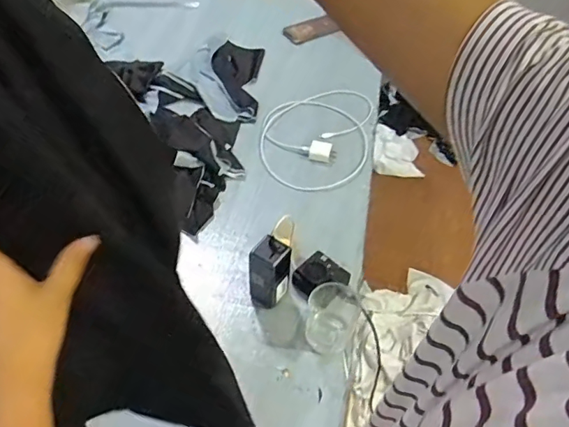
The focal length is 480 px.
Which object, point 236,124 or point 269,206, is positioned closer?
point 269,206

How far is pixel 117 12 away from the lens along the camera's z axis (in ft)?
5.111

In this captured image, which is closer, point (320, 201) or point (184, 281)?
point (184, 281)

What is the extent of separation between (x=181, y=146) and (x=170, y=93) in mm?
271

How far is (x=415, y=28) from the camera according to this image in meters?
0.295

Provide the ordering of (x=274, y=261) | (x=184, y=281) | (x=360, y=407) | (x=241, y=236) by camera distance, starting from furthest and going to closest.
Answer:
(x=360, y=407) > (x=241, y=236) > (x=184, y=281) > (x=274, y=261)

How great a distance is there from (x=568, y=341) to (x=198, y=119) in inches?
38.30

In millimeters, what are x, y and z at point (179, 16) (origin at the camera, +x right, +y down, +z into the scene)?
(-357, -665, 1642)

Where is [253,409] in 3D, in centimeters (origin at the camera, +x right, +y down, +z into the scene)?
(-4.8, 29.6, 71.9)

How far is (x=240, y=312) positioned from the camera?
824mm

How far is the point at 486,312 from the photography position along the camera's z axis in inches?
11.96

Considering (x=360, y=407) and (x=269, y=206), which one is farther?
(x=360, y=407)

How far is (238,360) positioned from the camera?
763 millimetres

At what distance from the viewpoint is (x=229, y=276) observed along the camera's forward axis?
34.63 inches

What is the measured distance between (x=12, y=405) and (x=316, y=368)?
22.06 inches

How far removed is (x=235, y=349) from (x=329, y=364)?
15.1cm

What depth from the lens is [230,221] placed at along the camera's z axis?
970mm

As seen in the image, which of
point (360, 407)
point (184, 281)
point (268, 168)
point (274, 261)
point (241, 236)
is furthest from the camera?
point (360, 407)

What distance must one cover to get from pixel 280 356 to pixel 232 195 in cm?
36.7

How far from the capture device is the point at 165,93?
120.8cm

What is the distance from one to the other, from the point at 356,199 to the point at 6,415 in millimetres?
868

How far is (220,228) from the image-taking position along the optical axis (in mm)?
954

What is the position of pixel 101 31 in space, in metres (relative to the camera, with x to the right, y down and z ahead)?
(-0.532, -0.527, 1.386)
